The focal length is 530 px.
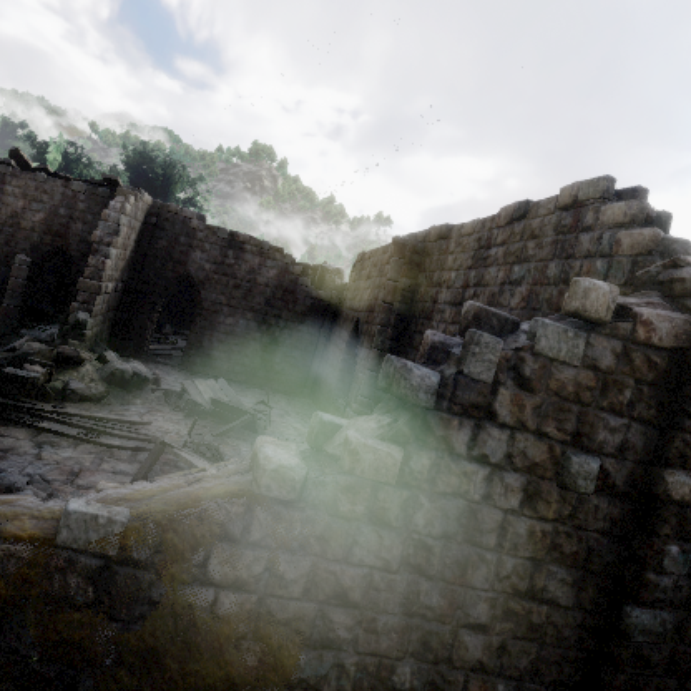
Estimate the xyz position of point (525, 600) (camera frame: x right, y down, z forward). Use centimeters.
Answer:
(186, 261, 568)

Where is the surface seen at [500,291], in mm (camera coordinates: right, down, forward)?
(2963, -1051, 10135)

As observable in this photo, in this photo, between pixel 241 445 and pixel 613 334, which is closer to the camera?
pixel 613 334

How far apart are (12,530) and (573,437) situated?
5357 mm

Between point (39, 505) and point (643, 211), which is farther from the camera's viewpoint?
point (643, 211)

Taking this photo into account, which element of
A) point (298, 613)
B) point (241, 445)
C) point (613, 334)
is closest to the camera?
point (298, 613)

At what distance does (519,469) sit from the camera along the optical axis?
18.1ft

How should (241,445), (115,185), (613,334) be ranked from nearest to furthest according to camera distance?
1. (613,334)
2. (241,445)
3. (115,185)

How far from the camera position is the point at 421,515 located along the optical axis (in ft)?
17.6

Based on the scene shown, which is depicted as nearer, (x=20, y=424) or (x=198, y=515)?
(x=198, y=515)

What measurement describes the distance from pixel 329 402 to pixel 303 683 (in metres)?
15.9

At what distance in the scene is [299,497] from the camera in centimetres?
506

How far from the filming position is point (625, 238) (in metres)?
7.29

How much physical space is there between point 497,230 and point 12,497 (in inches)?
368

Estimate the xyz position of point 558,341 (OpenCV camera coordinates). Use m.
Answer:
(2.16, -0.06, 5.43)

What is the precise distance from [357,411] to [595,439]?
988cm

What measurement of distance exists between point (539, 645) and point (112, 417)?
10667mm

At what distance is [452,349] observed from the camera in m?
5.62

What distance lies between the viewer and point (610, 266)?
747cm

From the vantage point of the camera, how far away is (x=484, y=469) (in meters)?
5.44

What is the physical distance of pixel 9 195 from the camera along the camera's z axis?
21.5 m

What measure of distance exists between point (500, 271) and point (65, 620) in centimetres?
870

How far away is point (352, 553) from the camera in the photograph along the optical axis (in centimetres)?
526
